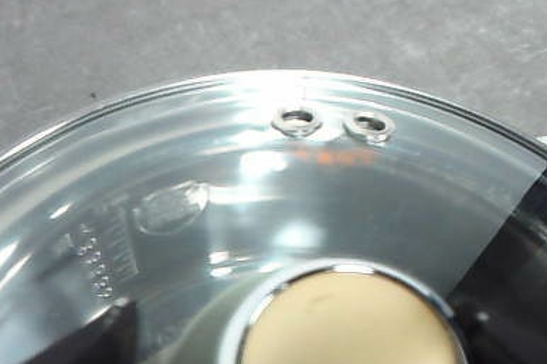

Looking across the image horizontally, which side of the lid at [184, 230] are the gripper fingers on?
right
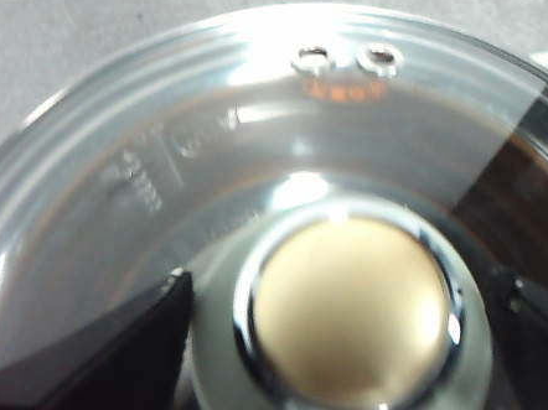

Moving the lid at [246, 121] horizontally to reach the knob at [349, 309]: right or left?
right
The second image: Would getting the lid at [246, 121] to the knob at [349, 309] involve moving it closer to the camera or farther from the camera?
closer
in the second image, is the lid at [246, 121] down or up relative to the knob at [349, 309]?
up
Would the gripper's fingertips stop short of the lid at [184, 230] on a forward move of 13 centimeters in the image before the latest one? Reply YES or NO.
NO
